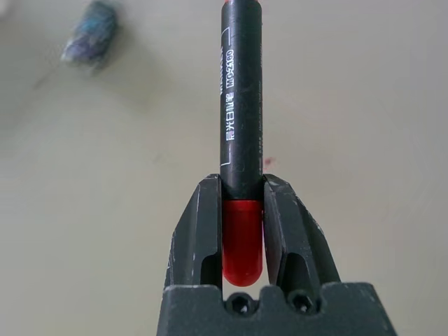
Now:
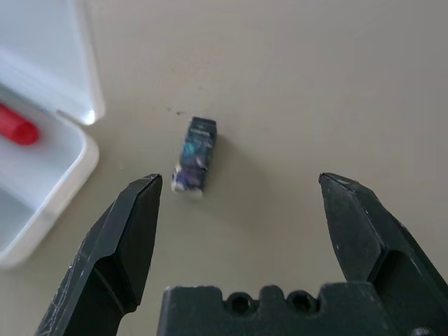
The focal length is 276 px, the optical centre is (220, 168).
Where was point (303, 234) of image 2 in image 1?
[176, 126]
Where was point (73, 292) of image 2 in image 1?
on the gripper
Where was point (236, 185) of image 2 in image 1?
[128, 74]
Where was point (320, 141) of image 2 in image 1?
[212, 53]
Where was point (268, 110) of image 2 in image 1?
[173, 14]
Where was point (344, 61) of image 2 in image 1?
out of view
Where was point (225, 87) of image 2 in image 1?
out of view
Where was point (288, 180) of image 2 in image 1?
[175, 80]
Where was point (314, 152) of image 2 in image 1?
[204, 61]
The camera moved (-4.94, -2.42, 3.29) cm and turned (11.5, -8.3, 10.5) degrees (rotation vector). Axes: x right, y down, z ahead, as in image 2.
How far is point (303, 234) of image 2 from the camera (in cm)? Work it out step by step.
Same point in image 1: (176, 126)
Lens distortion: small
Corrected for the turn = (176, 126) rotated by (-11.5, 8.3, -10.5) degrees = (215, 187)
Shift in x = 215 − 303 = -88 px
Pixels from centre = 215 − 220 = -5 px
Depth = (focal length × move right − pixels from centre × move ahead) ÷ shift = (276 × (-4.94) − (-5) × 3.29) ÷ (-88) = (-1363.44 − (-16.45)) ÷ (-88) = -1346.99 ÷ (-88) = 15.3 cm
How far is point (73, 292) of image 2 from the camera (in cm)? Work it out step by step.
Same point in image 1: it moves with the camera, so can't triangulate
Depth ≈ 6.4 cm
